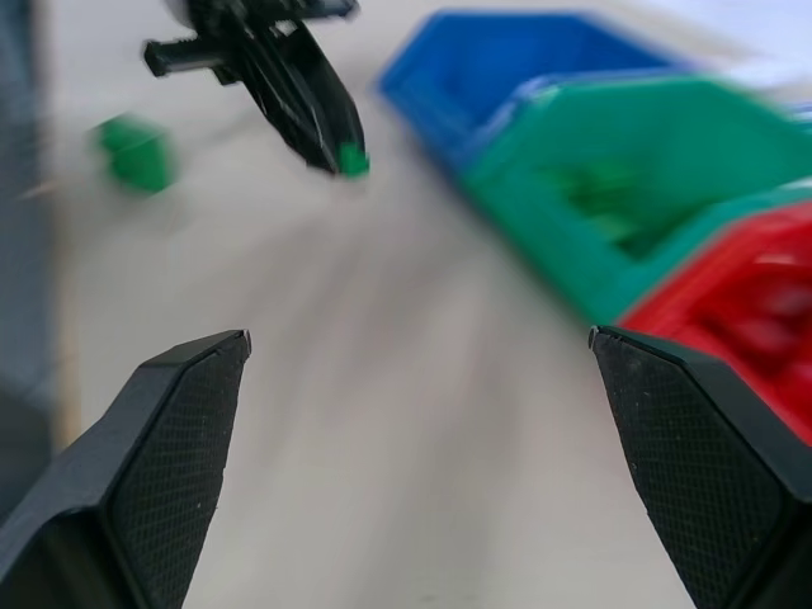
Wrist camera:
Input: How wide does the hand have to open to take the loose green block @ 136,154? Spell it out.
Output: thirty-two millimetres
